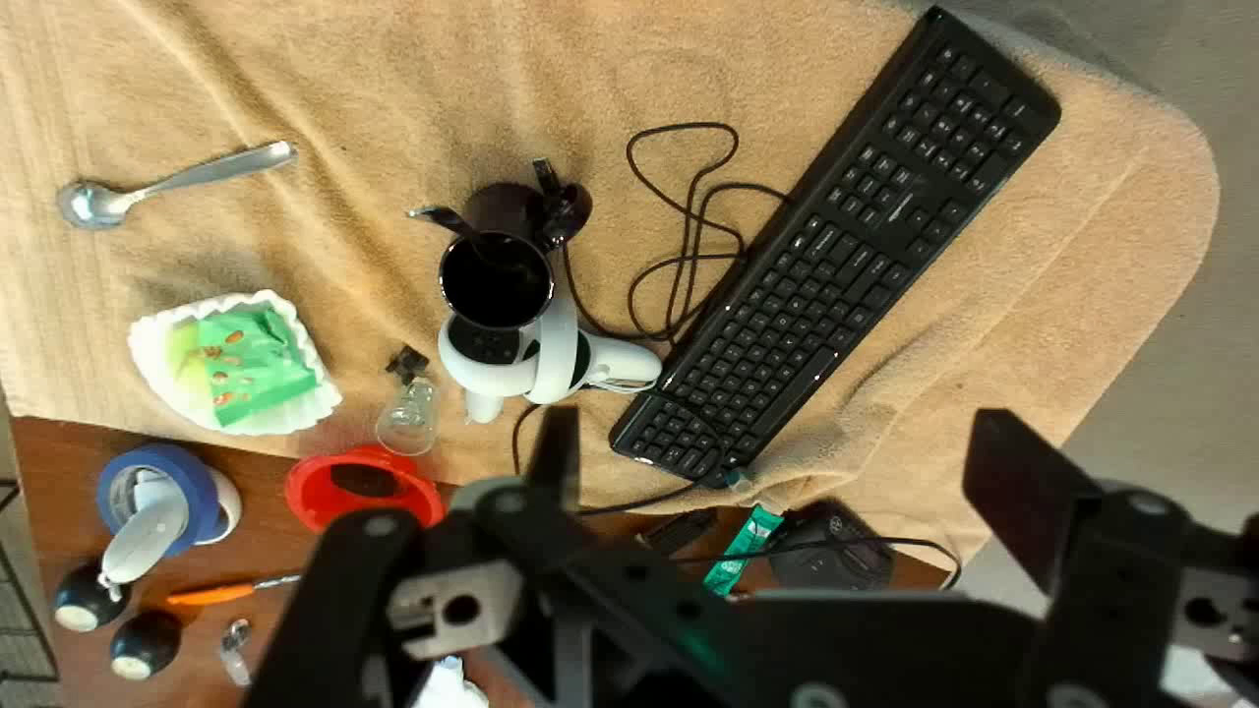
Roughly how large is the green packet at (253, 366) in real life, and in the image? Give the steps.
Physical span ≈ 8.6 cm
Endpoints: (231, 312), (270, 407)
Span in pixels = √((270 − 231)² + (407 − 312)²) = 103 px
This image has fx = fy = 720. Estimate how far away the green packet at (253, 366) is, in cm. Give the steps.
Distance = focal length × physical span ÷ span in pixels = 720 × 8.6 ÷ 103 = 60.1 cm
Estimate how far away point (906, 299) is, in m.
0.64
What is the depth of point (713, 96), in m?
0.54
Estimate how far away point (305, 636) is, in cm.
8.6
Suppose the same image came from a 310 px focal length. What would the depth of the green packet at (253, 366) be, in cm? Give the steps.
Distance = focal length × physical span ÷ span in pixels = 310 × 8.6 ÷ 103 = 25.9 cm
